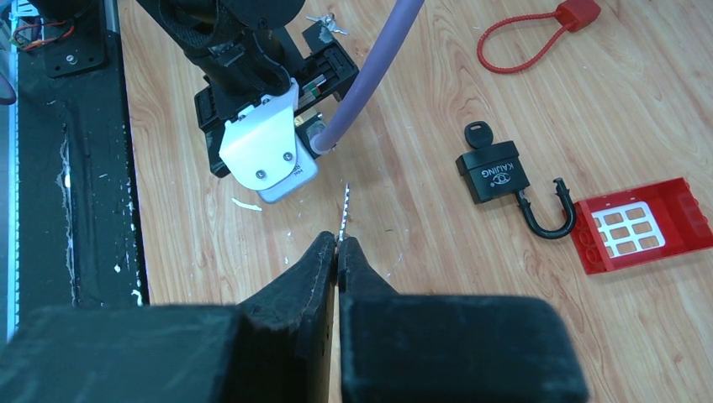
From where this photo was taken, how far away is the red tray @ (x=634, y=227) in mm? Reply in plain English.
337 mm.

what depth is the black padlock @ (x=493, y=172) at
(Unit: mm) Reply in plain English.
Around 334 mm.

Is the point at (x=204, y=189) out past 500 mm from the camera?
no

Depth of the point at (x=367, y=193) from the viewer in mm? Reply in plain English.
Close to 364 mm.

From the camera's viewpoint, is the point at (x=647, y=164) closer in than the point at (x=109, y=36)?
yes

